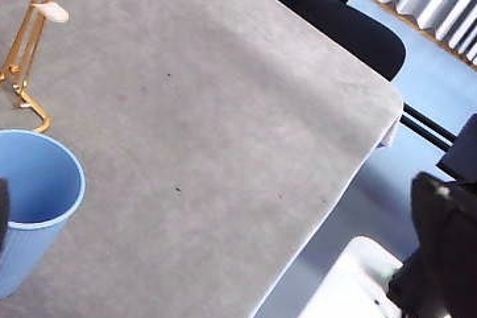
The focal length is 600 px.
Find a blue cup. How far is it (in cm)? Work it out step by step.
Location: (41, 173)
Edges: (6, 130), (40, 257)
Span in pixels = sqrt((40 - 6)^2 + (257 - 130)^2) = 131 px
Real span ≈ 9.2 cm
Distance = focal length * real span / span in pixels = 600 * 9.2 / 131 = 42.1 cm
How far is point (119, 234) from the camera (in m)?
0.530
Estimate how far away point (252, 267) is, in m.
0.564
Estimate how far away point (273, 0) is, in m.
1.044
